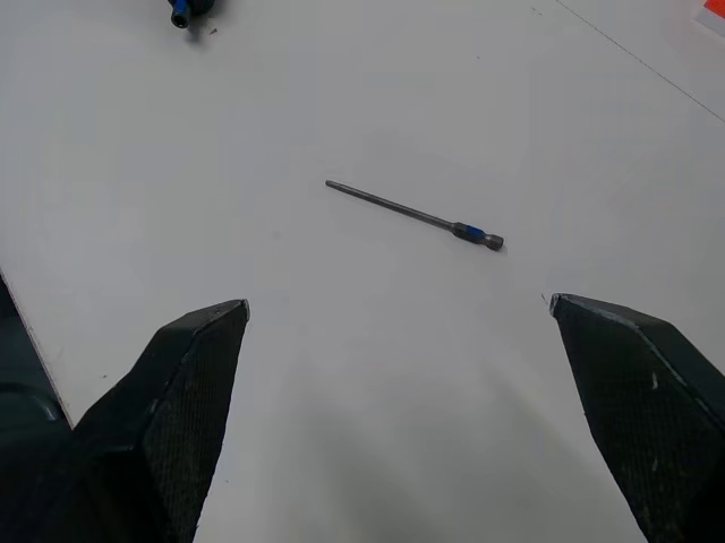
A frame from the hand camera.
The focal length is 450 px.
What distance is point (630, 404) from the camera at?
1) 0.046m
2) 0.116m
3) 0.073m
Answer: 3)
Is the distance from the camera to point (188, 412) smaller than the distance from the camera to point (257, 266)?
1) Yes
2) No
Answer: 1)
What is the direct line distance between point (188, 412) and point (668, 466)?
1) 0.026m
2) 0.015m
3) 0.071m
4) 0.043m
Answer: 3)
